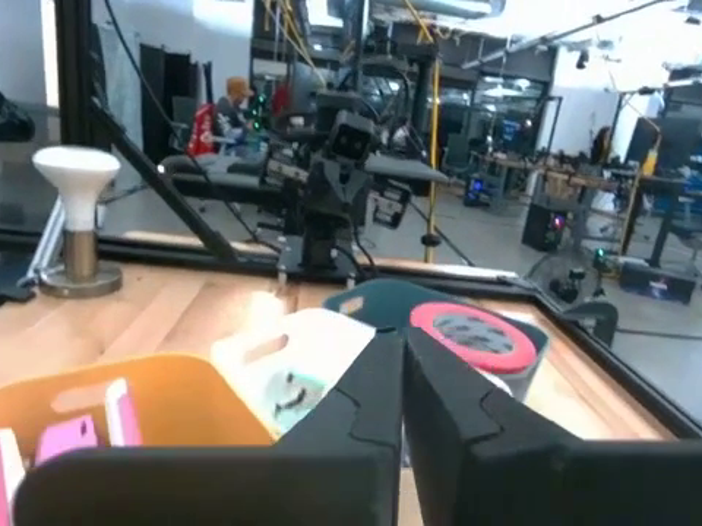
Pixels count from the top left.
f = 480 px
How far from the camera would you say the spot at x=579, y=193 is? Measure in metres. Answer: Roughly 5.242 metres.
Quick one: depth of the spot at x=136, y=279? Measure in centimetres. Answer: Roughly 67.1 centimetres.
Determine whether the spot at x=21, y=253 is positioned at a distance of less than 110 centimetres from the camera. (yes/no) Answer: Yes.
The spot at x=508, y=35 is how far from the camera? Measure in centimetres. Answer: Roughly 513.6 centimetres.
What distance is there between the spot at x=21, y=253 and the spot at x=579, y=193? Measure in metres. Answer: Roughly 5.515 metres.
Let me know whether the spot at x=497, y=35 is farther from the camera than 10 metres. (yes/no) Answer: No.
